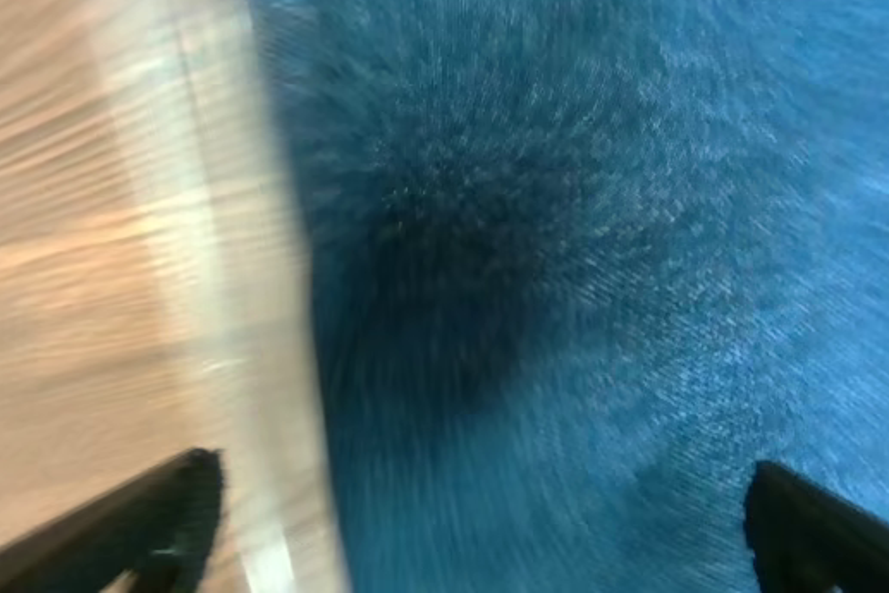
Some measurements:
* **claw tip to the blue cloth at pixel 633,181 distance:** 216 millimetres
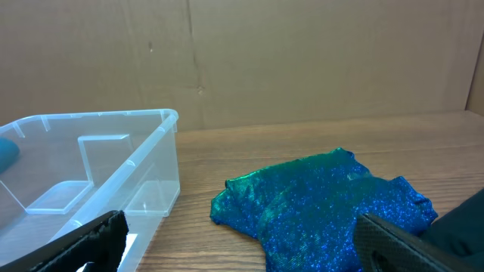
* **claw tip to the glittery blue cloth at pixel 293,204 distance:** 211 millimetres
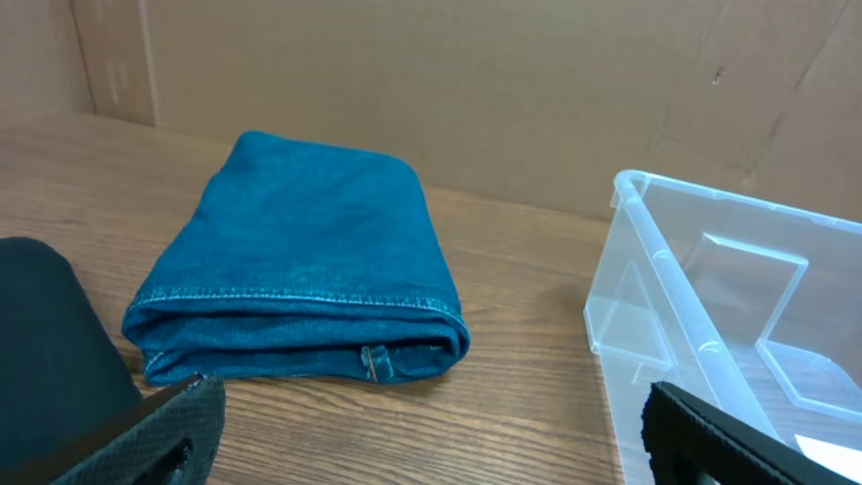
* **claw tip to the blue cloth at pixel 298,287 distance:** 204 millimetres
